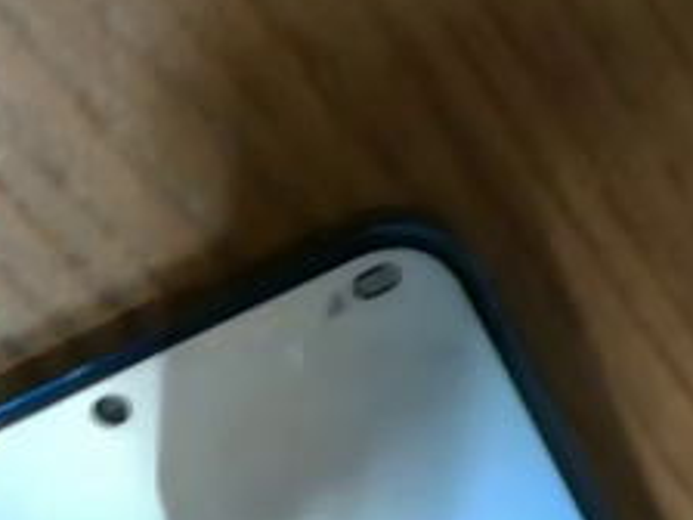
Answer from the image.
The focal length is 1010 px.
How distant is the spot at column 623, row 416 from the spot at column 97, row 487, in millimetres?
58

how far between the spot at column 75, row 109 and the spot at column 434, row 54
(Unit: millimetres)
33

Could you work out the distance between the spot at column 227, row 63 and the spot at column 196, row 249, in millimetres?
19

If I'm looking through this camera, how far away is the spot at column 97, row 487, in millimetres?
112

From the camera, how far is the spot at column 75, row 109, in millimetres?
99

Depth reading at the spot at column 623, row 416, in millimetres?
115

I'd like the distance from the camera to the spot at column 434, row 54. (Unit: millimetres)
98

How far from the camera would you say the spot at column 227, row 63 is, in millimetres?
98

